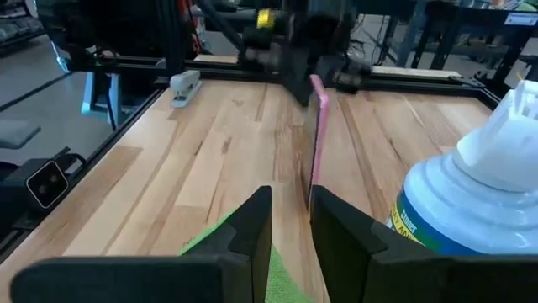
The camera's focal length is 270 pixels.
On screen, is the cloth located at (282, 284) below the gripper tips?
Yes.
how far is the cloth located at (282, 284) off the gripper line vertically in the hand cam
Target offset 110 millimetres down.
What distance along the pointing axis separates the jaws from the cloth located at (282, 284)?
Approximately 63 millimetres.
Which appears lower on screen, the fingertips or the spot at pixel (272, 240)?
In the photo, the spot at pixel (272, 240) appears lower than the fingertips.
